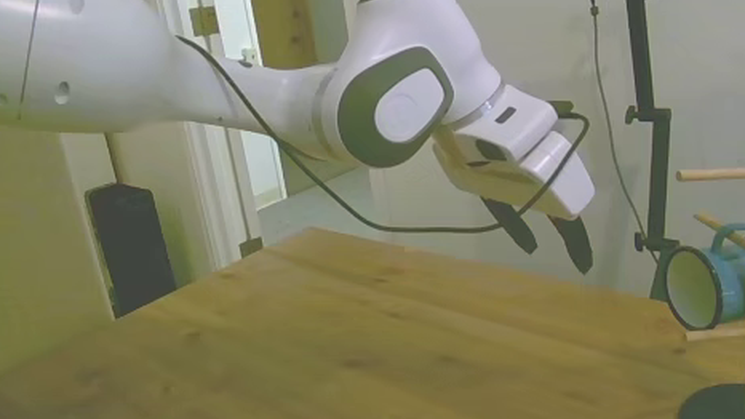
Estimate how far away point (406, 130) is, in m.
0.519
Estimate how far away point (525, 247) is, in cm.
72.4
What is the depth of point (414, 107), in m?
0.520
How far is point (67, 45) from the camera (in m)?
0.385
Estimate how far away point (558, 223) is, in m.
0.614
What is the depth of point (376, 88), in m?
0.504
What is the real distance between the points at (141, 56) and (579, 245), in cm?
44.3
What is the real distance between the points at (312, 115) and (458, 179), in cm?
22.3
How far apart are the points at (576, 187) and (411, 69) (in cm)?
18.4
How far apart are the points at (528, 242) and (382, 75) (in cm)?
31.5
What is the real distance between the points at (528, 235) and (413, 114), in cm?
27.5
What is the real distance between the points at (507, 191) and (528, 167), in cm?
8.6
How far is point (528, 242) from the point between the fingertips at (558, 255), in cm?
4.2
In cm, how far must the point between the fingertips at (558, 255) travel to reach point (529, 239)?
4.2
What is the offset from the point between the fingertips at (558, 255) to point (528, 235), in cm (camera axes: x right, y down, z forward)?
-2.8, -1.8, 2.8
